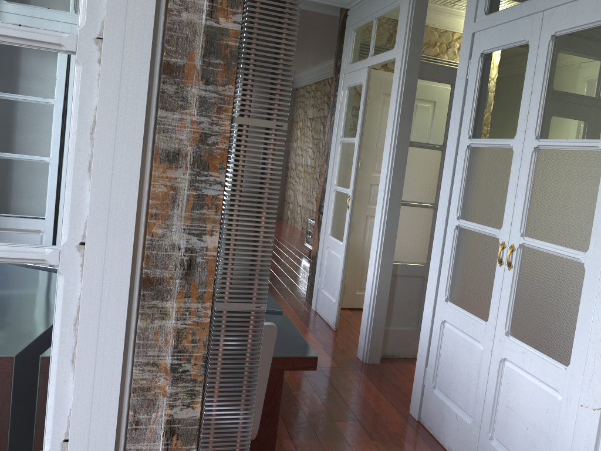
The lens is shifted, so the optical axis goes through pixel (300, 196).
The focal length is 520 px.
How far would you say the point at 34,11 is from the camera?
3.33ft

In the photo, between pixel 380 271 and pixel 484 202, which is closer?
pixel 484 202

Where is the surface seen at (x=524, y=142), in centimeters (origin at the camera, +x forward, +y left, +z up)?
(234, -101, 24)

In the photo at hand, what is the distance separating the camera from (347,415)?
2.94 m

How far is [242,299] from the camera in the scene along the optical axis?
3.70 feet

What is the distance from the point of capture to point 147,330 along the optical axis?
1.10 metres

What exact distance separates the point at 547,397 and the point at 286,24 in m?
1.84

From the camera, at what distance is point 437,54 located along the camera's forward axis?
5.01m

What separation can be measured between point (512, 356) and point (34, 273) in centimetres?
199

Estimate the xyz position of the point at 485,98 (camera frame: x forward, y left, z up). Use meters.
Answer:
(2.67, -0.95, 0.50)

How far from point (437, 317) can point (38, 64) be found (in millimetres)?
2434

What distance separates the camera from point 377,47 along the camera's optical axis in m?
4.05

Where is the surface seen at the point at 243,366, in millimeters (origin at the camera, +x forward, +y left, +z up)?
(1147, 126, -374)

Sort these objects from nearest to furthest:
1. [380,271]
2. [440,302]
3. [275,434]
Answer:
[275,434], [440,302], [380,271]

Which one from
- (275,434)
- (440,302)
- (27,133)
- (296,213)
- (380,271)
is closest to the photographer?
(27,133)

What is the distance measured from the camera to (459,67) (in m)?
2.87

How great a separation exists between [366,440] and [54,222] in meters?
2.20

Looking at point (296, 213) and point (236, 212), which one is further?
point (296, 213)

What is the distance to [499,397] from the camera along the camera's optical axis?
2.37m

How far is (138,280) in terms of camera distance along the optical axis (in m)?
1.11

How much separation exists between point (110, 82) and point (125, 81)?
0.03 metres

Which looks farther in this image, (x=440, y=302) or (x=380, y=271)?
(x=380, y=271)

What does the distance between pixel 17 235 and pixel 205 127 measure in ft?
1.43
